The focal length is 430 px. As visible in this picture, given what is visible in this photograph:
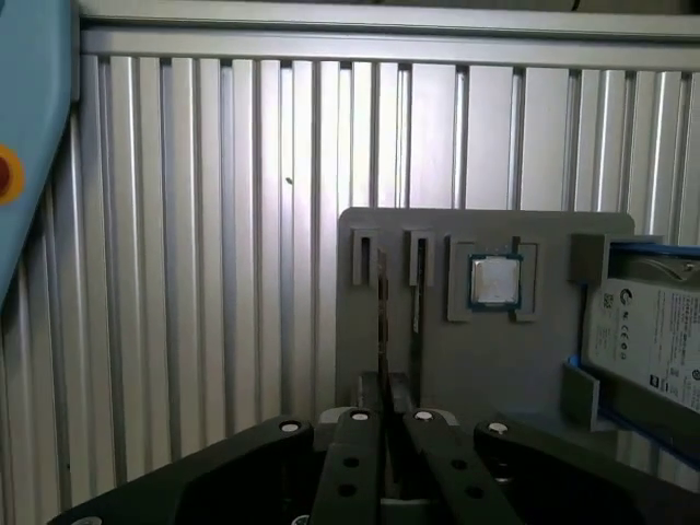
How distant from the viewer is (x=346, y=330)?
0.297 metres

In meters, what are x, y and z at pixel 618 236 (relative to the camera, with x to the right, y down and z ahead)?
(0.161, -0.019, 0.258)

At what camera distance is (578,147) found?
0.298 metres

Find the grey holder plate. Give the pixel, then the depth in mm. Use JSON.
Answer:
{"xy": [459, 362], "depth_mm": 300}

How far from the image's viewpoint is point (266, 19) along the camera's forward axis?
0.906ft

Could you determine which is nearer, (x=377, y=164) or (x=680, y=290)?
(x=680, y=290)

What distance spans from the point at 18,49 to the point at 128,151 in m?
0.075

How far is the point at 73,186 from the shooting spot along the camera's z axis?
0.936 ft

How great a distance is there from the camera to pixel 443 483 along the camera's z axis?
80mm

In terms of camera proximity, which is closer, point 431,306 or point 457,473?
point 457,473

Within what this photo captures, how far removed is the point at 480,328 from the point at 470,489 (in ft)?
0.752

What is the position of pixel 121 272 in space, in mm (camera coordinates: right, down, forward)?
(-156, 4, 292)

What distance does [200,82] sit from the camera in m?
0.283

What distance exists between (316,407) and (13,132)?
0.254m

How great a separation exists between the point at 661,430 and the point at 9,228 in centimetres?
38.7

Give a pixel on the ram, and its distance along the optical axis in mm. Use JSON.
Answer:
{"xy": [418, 310], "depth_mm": 291}

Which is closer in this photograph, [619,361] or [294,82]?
[619,361]

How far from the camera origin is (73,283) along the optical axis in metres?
0.292

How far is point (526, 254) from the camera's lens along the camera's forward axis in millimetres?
286

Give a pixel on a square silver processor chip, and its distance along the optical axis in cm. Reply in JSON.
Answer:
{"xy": [494, 280], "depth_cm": 28.4}
